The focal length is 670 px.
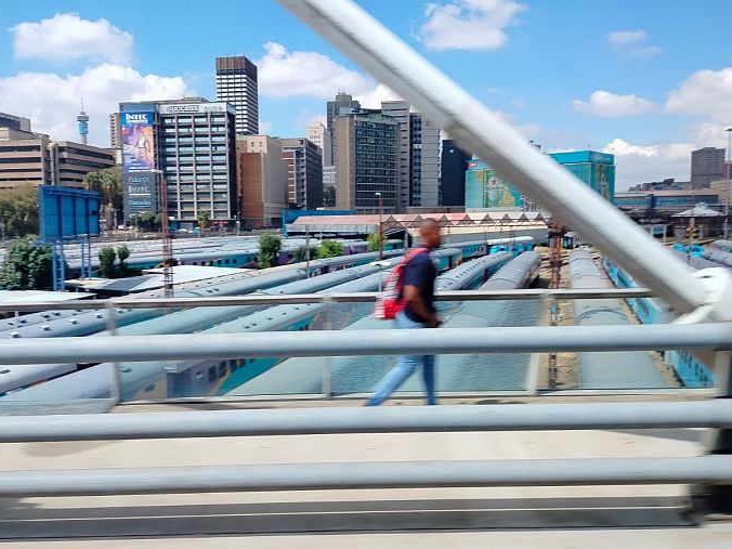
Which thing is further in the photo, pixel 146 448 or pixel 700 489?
pixel 146 448

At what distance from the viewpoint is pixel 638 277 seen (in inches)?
107

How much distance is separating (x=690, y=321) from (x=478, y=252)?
4719 centimetres

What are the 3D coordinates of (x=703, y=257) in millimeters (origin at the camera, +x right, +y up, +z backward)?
(11507, 591, -23456)

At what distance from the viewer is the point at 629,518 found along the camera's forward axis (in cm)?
258

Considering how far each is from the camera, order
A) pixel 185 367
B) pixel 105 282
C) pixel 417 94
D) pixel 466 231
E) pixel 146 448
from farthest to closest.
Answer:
pixel 466 231 > pixel 105 282 > pixel 185 367 > pixel 146 448 > pixel 417 94

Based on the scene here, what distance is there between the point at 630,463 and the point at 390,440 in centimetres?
129

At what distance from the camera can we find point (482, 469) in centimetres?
241

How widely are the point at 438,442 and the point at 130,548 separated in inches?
62.7

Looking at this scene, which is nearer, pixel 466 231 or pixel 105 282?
pixel 105 282

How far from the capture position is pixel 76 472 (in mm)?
2373

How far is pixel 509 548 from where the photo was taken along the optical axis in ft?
7.77

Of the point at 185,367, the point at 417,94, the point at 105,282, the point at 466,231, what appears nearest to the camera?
the point at 417,94

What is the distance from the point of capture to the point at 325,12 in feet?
8.27

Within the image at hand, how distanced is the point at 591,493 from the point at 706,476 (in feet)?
1.60

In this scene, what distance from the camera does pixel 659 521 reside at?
2558 mm

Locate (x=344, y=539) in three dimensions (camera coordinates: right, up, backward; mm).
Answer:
(-77, -961, -2442)

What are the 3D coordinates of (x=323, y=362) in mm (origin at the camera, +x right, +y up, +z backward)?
(-296, -604, -4637)

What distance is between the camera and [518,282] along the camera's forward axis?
2273 cm

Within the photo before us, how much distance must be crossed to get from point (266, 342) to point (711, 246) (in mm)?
33091

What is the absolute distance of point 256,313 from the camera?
230 inches

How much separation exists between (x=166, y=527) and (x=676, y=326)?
201 centimetres
